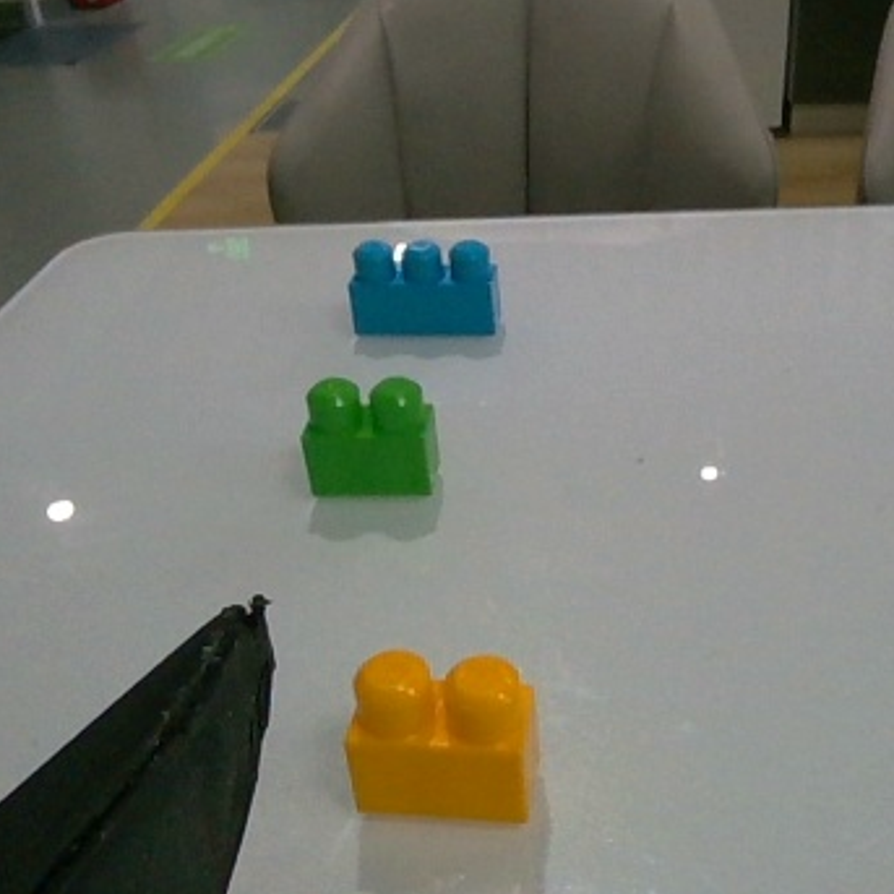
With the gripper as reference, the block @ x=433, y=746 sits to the left.
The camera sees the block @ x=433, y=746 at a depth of 35.6 centimetres.
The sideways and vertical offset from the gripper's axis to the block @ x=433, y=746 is 5.5 centimetres left and 22.1 centimetres down.
